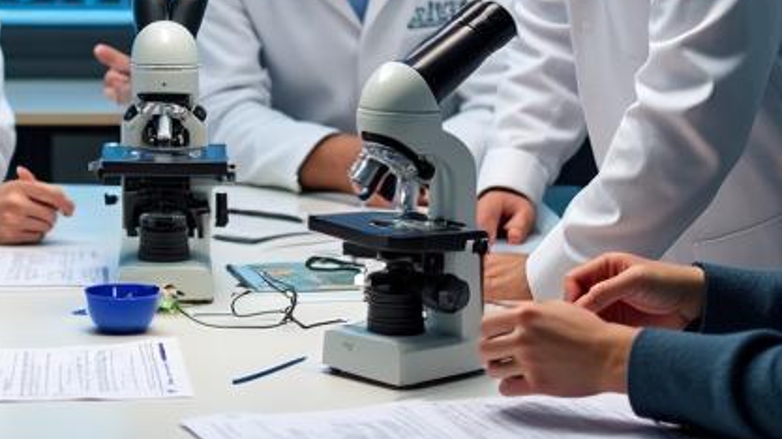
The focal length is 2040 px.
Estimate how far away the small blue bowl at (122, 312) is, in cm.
219.5
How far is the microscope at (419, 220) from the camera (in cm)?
202.3
